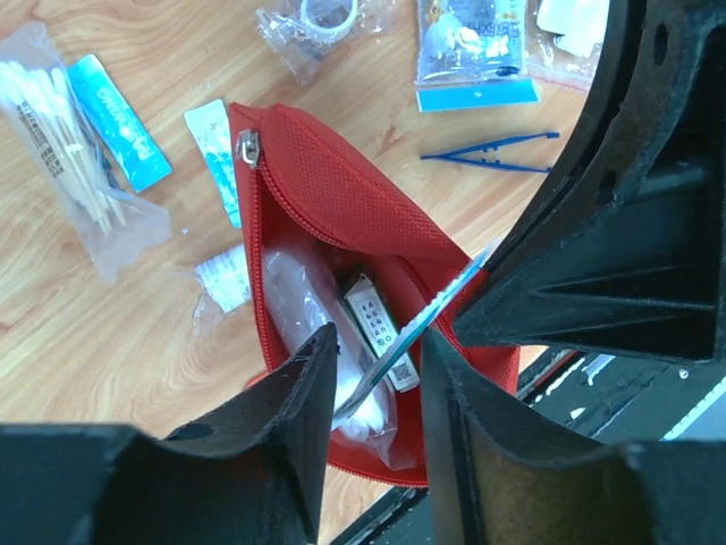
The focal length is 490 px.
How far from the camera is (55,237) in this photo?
0.955 feet

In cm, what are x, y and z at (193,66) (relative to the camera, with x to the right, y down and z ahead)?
(-10.1, -12.3, 29.6)

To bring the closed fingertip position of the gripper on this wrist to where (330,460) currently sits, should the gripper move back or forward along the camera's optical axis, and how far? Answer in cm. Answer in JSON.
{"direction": "forward", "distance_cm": 4.5}

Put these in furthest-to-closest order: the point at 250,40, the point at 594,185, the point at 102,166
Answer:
the point at 250,40 → the point at 102,166 → the point at 594,185

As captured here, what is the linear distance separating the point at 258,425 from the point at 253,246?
0.088 metres

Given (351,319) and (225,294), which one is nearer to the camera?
(351,319)

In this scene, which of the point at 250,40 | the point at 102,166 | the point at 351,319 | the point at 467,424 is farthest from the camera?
the point at 250,40

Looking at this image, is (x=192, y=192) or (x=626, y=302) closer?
(x=626, y=302)

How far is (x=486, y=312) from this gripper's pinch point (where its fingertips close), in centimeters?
3.7

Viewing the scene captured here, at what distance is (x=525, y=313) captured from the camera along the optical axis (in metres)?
0.155

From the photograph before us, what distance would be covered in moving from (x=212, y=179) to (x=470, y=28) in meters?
0.191

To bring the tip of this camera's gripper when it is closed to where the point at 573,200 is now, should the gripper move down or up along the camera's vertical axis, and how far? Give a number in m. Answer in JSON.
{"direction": "up", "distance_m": 0.038}

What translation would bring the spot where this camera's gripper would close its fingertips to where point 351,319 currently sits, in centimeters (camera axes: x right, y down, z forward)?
(-0.9, 0.0, 5.2)

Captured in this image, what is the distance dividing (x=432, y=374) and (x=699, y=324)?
0.082 meters

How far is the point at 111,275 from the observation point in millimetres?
294

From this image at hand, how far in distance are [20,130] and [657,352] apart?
0.314 metres

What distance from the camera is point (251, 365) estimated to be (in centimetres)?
32.9

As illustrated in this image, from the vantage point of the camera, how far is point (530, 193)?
0.359 m

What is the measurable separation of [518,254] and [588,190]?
3.0 centimetres

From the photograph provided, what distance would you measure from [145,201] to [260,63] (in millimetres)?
110

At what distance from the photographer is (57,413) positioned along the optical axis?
0.305 m

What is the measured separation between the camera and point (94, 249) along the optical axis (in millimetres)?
285

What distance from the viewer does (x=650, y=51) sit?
0.095 m

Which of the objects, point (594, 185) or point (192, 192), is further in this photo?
point (192, 192)

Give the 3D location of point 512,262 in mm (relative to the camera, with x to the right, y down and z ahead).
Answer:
(45, -3, 147)

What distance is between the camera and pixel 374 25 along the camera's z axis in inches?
12.42

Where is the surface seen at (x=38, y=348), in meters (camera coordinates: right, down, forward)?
(-0.194, 0.045, 0.297)
